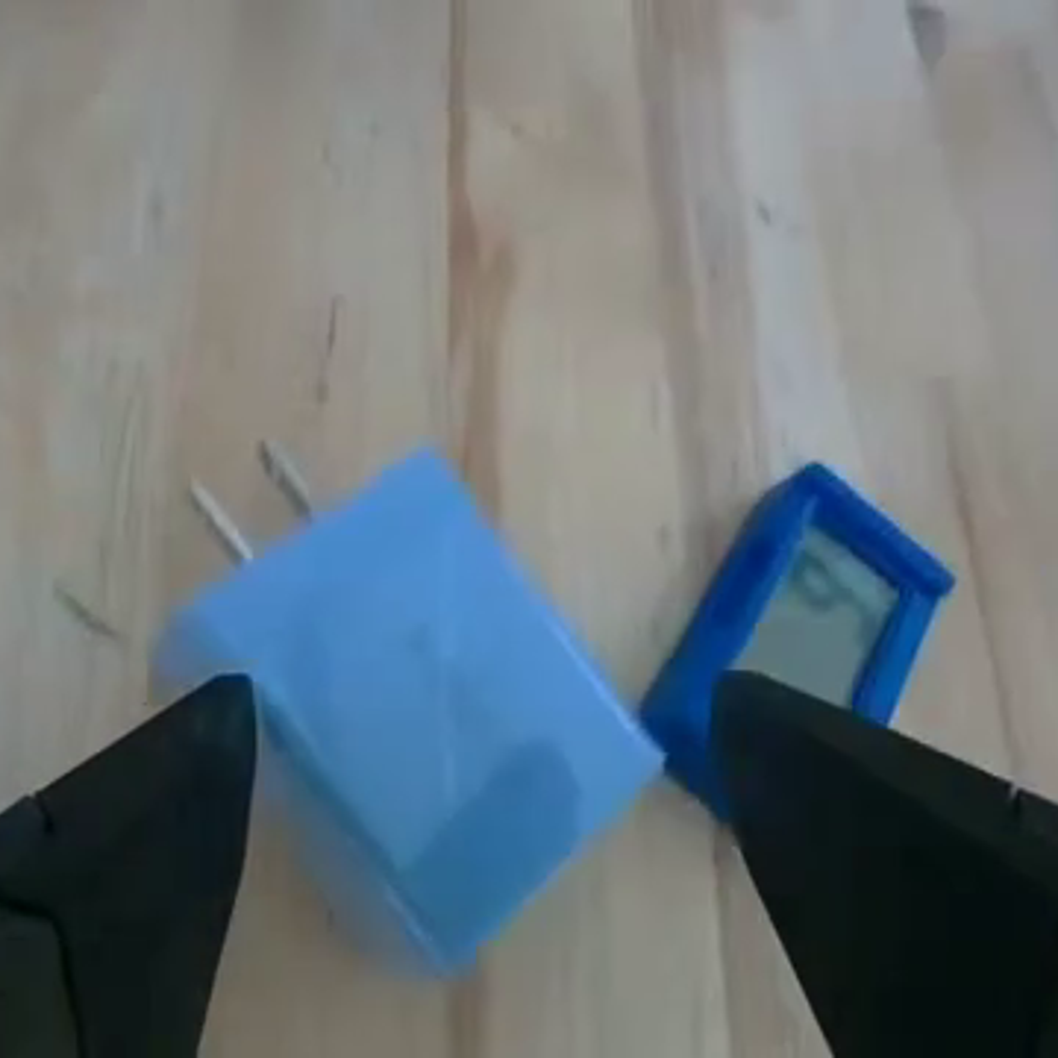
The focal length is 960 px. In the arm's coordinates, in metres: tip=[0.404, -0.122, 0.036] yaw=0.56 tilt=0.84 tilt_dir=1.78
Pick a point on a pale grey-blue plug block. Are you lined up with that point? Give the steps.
Pale grey-blue plug block: pixel (427, 700)
Where the gripper would land if it went straight down: (435, 728)
Gap right in the picture ≈ -0.001 m
Gap up in the picture ≈ 0.003 m
Picture right, in the arm's axes = (cos(yaw), sin(yaw)) = (cos(0.56), sin(0.56)) = (0.847, 0.531)
Picture up, in the arm's axes = (-sin(yaw), cos(yaw)) = (-0.531, 0.847)
Move = gap right * picture right + gap up * picture up = -0.001 * (0.847, 0.531) + 0.003 * (-0.531, 0.847) = (-0.002, 0.002) m
Target = tip + move = (0.404, -0.122) + (-0.002, 0.002) = (0.402, -0.120) m
Length of the move = sqrt((-0.002)^2 + 0.002^2) = 0.003 m
Lined up (within 0.02 m)? 0.003 < 0.02, so yes
